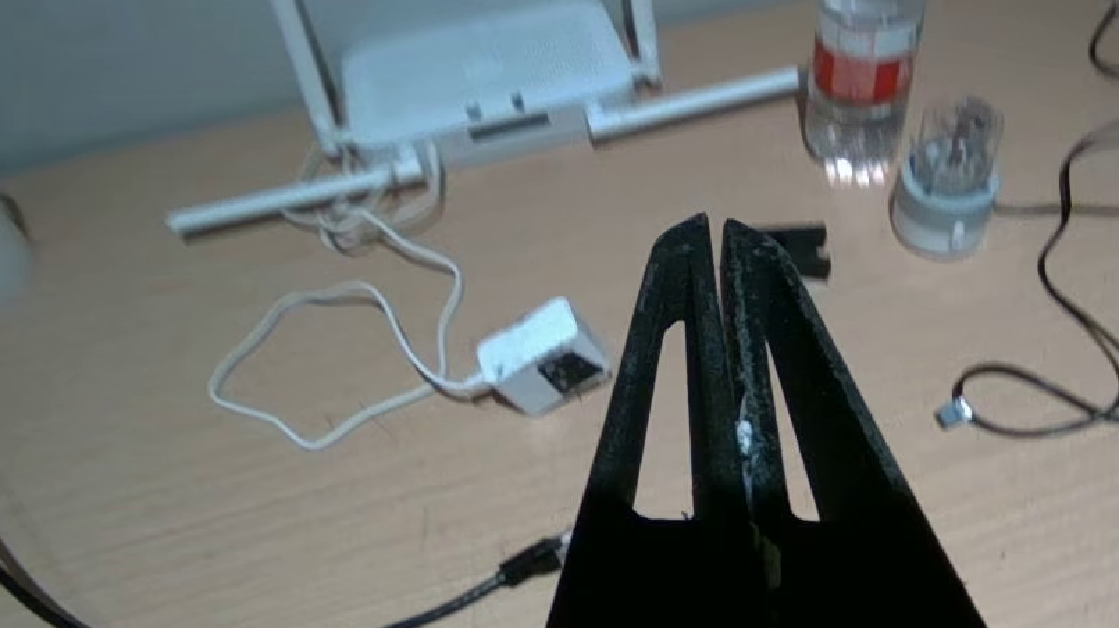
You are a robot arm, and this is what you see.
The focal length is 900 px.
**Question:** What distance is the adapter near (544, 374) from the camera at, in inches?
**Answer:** approx. 19.2in

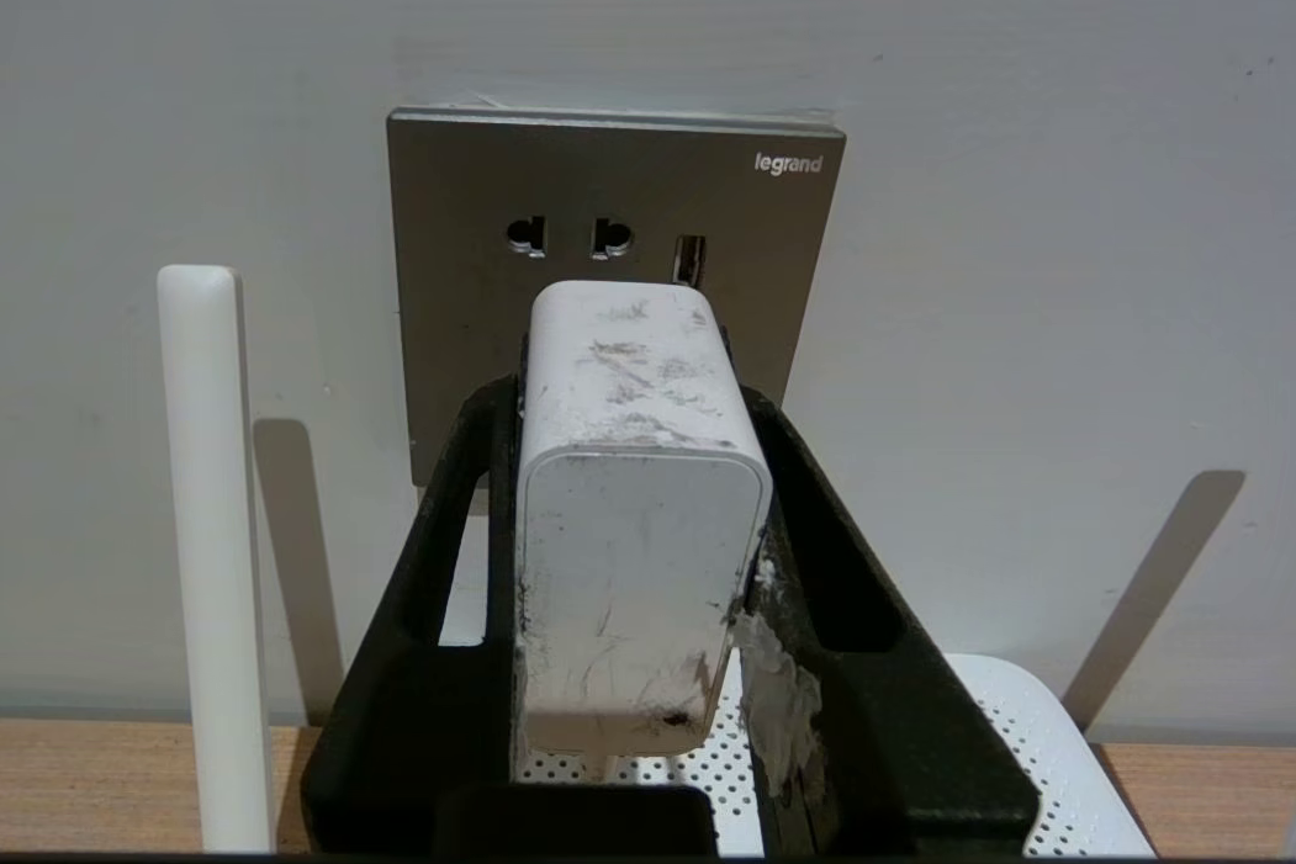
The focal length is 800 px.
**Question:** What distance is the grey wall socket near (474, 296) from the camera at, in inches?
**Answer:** approx. 6.5in

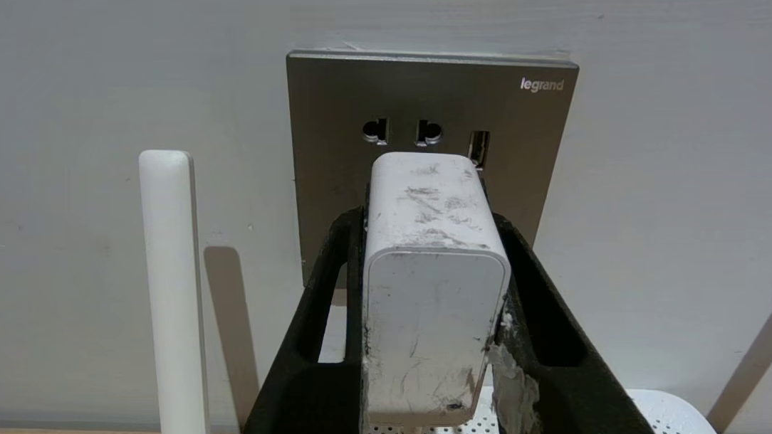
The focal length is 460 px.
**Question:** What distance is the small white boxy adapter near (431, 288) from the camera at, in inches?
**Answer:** approx. 3.8in

